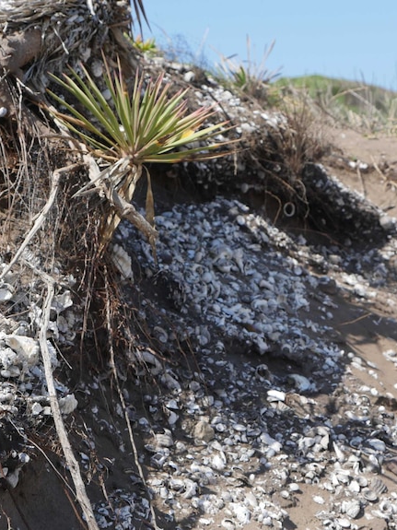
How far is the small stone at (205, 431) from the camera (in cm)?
369.7
